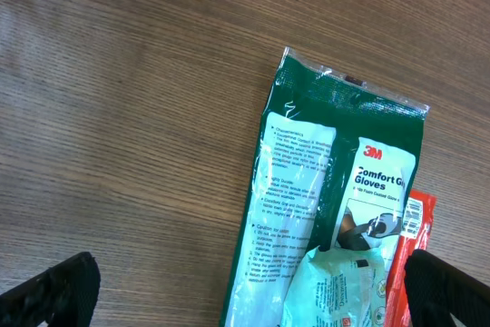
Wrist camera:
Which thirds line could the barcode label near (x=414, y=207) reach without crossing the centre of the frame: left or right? right
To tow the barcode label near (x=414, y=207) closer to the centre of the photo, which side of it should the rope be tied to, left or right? left
